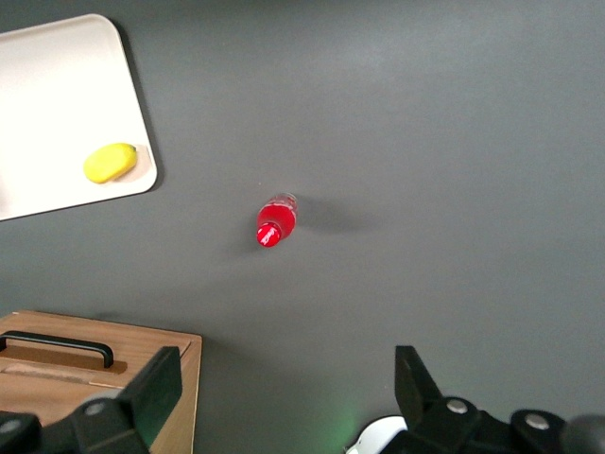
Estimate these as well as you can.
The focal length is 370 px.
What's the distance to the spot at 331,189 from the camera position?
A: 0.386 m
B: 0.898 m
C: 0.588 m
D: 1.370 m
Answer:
C
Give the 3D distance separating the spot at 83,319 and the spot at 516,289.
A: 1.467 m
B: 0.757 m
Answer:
B
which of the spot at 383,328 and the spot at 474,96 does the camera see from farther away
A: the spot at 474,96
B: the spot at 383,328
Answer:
B
